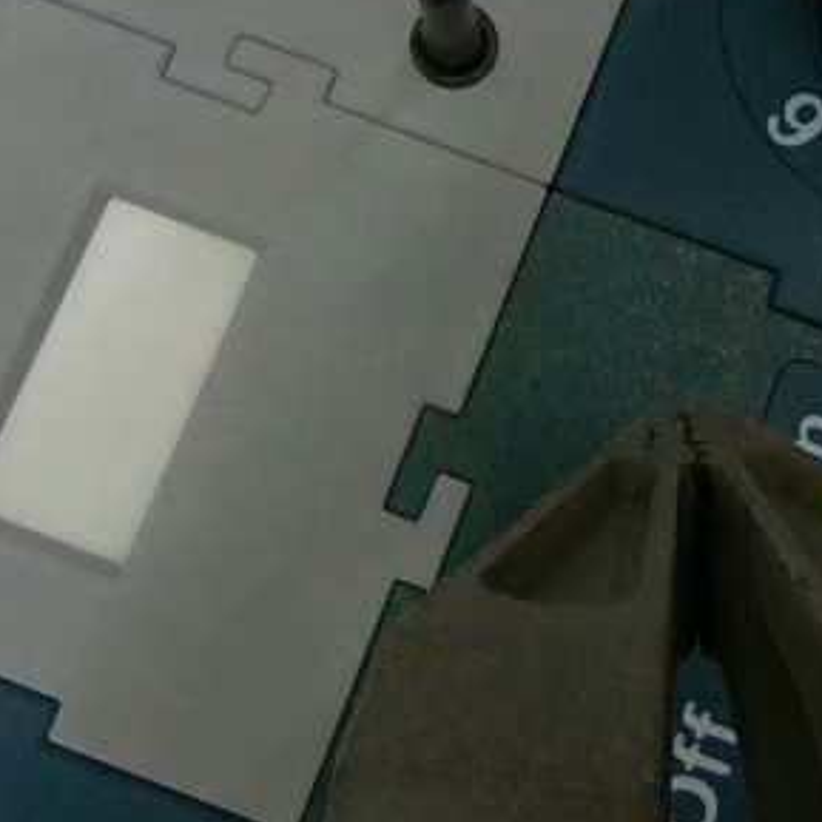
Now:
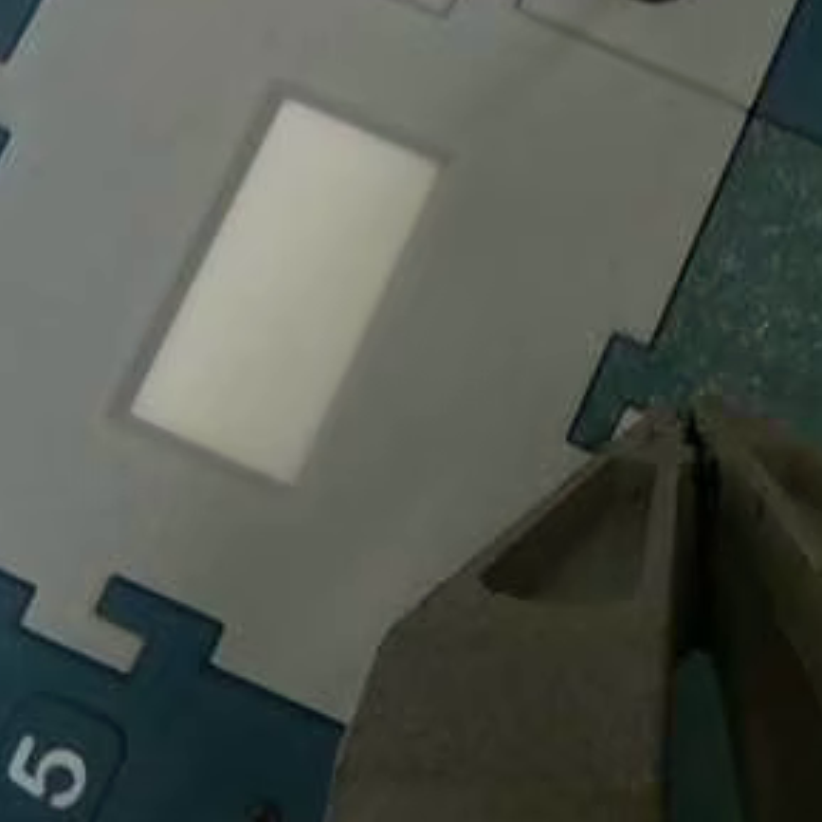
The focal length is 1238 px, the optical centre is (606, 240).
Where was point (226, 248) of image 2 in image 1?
[55, 343]
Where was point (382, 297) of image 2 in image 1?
[205, 381]
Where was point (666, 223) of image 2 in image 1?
[473, 296]
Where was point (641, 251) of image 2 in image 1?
[449, 325]
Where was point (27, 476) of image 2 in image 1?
out of view
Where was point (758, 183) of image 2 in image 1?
[559, 254]
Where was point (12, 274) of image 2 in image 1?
out of view
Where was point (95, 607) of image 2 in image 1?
out of view
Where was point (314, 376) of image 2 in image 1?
[141, 460]
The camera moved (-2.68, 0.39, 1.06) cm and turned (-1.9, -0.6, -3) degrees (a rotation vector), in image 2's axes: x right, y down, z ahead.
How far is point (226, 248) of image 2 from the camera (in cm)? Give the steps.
Match in image 1: (55, 343)
Lens distortion: small
Without the rotation = (55, 343) rotated by (1.9, 0.6, 3) degrees = (68, 273)
Shift in x = 68 - 226 = -158 px
Pixels from centre = 68 - 606 = -538 px
Depth = (focal length * move right - pixels from centre * move ahead) / shift = (1238 * (-2.68) - (-538) * 1.06) / (-158) = (-3317.84 - (-570.28)) / (-158) = -2747.56 / (-158) = 17.4 cm
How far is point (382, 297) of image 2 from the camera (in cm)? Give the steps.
Match in image 1: (205, 381)
Lens distortion: small
Without the rotation = (205, 381) rotated by (1.9, 0.6, 3) degrees = (215, 318)
Shift in x = 215 - 382 = -167 px
Pixels from centre = 215 - 606 = -391 px
Depth = (focal length * move right - pixels from centre * move ahead) / shift = (1238 * (-2.68) - (-391) * 1.06) / (-167) = (-3317.84 - (-414.46)) / (-167) = -2903.38 / (-167) = 17.4 cm
